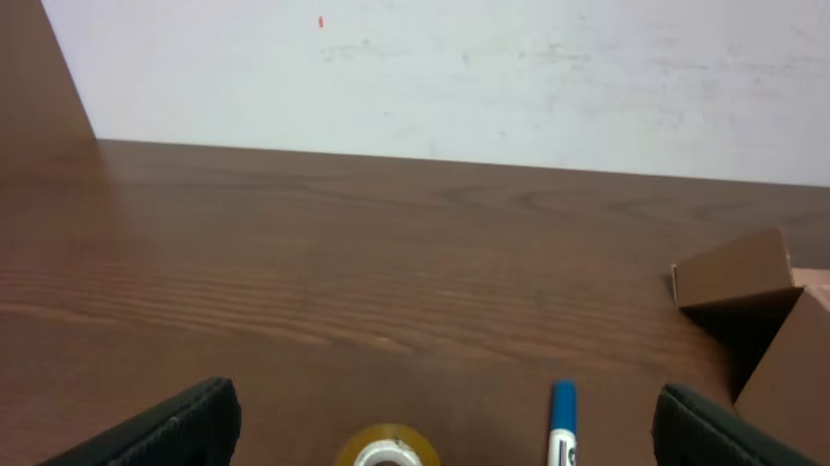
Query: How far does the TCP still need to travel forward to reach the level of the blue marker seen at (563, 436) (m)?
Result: Something like 0.107 m.
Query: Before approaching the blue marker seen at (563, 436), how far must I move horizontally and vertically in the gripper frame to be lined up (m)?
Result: To line the gripper up with the blue marker seen at (563, 436) in its own frame, it should move 0.068 m right and 0.133 m down.
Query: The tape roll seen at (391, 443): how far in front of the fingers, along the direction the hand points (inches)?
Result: It's 3.8 in.
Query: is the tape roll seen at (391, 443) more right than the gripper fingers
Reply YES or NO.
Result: NO
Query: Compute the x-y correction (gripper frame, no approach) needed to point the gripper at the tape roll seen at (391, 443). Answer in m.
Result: In the gripper's frame, pointing the fingers straight at the tape roll seen at (391, 443) calls for a shift of 0.027 m left and 0.128 m down.
